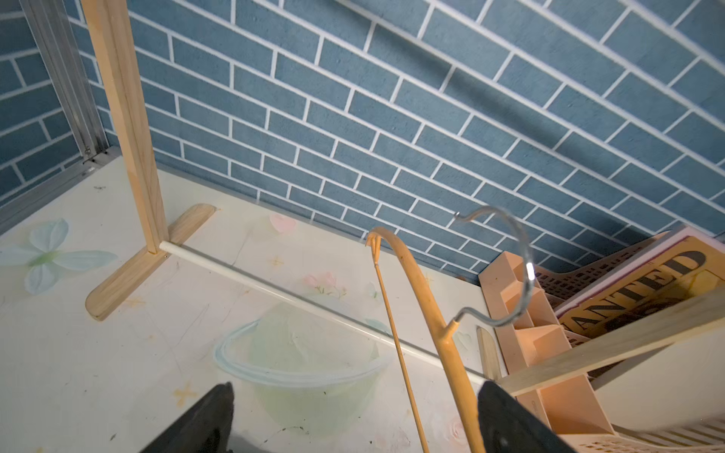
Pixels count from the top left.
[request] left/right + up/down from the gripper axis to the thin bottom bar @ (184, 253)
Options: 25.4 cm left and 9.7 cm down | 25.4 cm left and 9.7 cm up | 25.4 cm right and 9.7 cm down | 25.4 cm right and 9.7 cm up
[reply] 25.4 cm left and 9.7 cm down
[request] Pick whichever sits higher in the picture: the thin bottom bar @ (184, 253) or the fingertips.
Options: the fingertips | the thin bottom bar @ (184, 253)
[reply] the thin bottom bar @ (184, 253)
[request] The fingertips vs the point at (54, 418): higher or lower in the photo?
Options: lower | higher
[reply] higher
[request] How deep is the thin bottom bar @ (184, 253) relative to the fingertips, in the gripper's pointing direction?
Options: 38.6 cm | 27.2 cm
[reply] 27.2 cm
